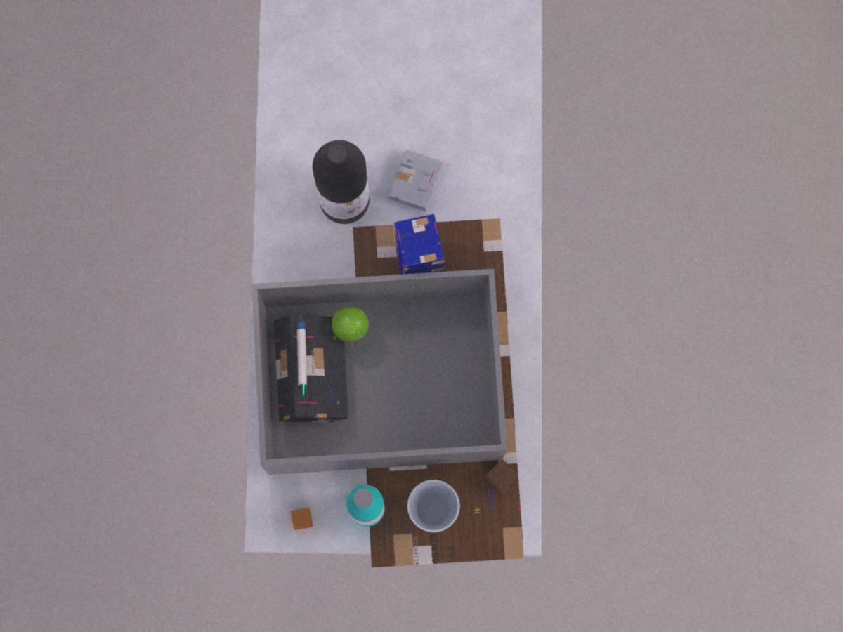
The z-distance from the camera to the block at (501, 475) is 311 centimeters.
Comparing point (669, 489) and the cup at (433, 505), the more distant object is point (669, 489).
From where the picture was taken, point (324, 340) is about 312 centimeters away.
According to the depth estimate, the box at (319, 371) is 310 centimeters from the camera.
